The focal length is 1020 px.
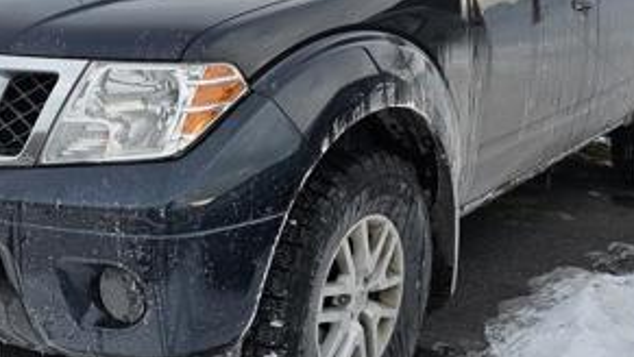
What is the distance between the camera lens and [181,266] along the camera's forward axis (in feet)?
6.75

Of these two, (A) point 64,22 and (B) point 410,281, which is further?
(B) point 410,281

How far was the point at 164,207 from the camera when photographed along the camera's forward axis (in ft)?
6.65

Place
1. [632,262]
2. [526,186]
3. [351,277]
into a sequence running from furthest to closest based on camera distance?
1. [526,186]
2. [632,262]
3. [351,277]

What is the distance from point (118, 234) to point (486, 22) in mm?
1521

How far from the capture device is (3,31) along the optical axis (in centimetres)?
218

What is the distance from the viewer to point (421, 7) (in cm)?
280

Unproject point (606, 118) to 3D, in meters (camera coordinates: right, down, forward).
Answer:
(1.21, -0.25, 4.30)

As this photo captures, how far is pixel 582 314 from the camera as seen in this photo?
3533 millimetres

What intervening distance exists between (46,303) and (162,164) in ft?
1.28

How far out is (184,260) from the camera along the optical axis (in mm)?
2057

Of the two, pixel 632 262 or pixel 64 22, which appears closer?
pixel 64 22

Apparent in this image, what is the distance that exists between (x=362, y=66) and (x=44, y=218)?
86cm

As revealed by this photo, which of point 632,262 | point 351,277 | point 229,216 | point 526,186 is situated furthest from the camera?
point 526,186

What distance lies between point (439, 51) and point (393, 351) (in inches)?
33.0

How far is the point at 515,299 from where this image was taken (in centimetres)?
373

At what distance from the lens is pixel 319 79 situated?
233 centimetres

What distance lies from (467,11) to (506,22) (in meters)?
0.27

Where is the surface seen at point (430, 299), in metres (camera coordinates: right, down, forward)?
(0.34, 0.37, 3.12)

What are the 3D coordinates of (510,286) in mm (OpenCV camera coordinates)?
(726, 403, 3877)

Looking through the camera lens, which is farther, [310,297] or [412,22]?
[412,22]

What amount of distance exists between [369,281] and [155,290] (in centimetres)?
72

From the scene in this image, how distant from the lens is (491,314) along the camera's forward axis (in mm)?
3585
